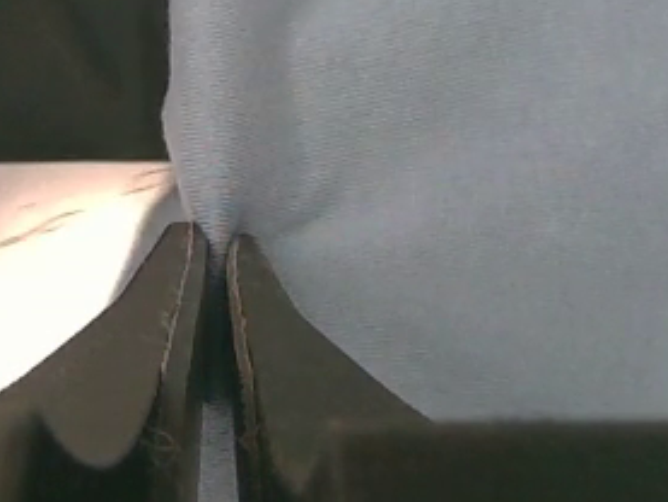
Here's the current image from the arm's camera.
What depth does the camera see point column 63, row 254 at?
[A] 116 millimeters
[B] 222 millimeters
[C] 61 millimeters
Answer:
B
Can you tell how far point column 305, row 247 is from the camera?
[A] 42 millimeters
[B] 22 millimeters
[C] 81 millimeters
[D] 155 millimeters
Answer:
D
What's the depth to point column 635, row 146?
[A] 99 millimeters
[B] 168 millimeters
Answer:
B
